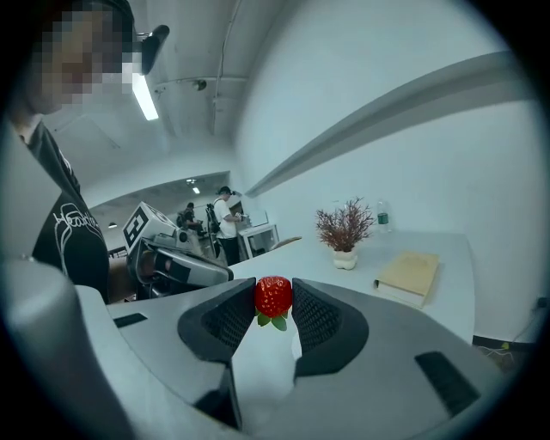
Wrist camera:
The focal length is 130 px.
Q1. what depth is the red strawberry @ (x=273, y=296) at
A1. 0.10 m.

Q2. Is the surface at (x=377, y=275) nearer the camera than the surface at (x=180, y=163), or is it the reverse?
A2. The surface at (x=377, y=275).

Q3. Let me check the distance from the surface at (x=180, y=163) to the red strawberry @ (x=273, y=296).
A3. 3.35 m.

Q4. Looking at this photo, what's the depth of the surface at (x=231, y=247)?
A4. 2.16 m.

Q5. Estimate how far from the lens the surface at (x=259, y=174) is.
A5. 1.89 m.

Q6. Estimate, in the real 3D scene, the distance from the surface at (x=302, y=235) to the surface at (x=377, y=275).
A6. 1.22 m.

